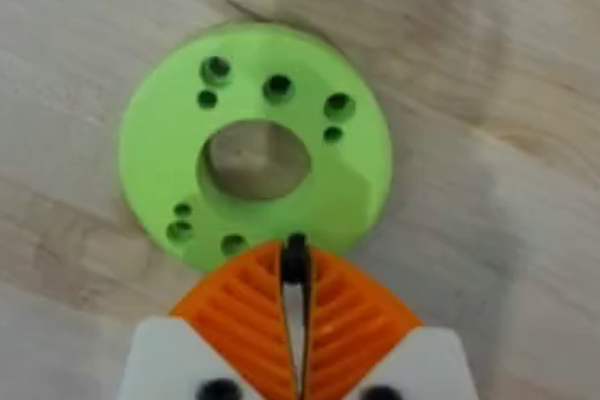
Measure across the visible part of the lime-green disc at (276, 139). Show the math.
True span: about 8.5 cm
Opposite edges: (119, 160), (384, 125)
Span in the image = sqrt((384 - 119)^2 + (160 - 125)^2) = 267 px
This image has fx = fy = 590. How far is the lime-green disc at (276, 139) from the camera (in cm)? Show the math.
Depth = focal length * true span / span in the image = 590 * 8.5 / 267 = 18.8 cm
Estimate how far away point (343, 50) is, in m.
0.19
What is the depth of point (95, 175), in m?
0.21
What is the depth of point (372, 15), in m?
0.18
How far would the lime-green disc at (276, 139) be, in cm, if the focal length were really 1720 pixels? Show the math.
Depth = focal length * true span / span in the image = 1720 * 8.5 / 267 = 54.8 cm
